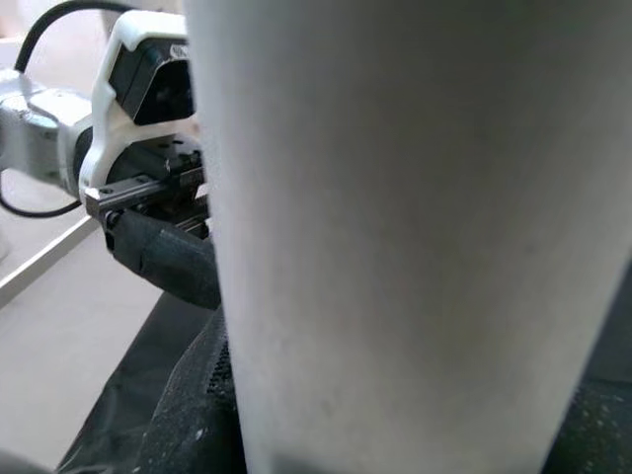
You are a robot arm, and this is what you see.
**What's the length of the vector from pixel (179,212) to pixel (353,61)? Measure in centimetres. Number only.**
17.0

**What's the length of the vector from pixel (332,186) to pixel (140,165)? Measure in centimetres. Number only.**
16.5

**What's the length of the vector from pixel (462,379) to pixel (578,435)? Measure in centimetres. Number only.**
2.4

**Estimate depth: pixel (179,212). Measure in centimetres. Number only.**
19.6

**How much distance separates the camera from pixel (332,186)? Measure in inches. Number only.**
1.8

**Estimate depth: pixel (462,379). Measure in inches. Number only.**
2.1

